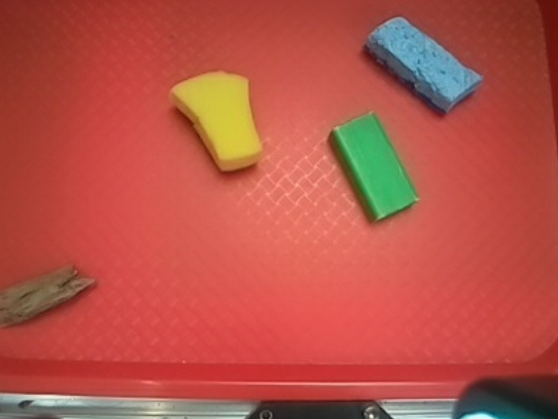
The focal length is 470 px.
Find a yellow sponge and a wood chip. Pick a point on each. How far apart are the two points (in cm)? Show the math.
Yellow sponge: at (221, 117), depth ≈ 29.0 cm
Wood chip: at (42, 296), depth ≈ 27.6 cm
Gap in the image plane ≈ 15.1 cm
Depth gap = 29.0 - 27.6 = 1.4 cm
Total distance = √(gap in the image plane² + depth gap²) = √(15.1² + 1.4²) = 15.2 cm
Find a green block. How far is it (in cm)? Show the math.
Pixel: (371, 166)
Opposite edges: (350, 120), (396, 212)
Span in the image = √((396 - 350)² + (212 - 120)²) = 103 px
Actual span ≈ 6.5 cm
Distance = focal length · actual span / span in the image = 470 · 6.5 / 103 = 29.7 cm
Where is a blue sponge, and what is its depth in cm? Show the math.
Pixel: (421, 62)
Opposite edges: (375, 29), (464, 97)
Span in the image = √((464 - 375)² + (97 - 29)²) = 112 px
Actual span ≈ 7.2 cm
Distance = focal length · actual span / span in the image = 470 · 7.2 / 112 = 30.2 cm
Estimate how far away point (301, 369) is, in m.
0.288
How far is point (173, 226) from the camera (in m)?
0.296
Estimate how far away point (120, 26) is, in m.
0.305
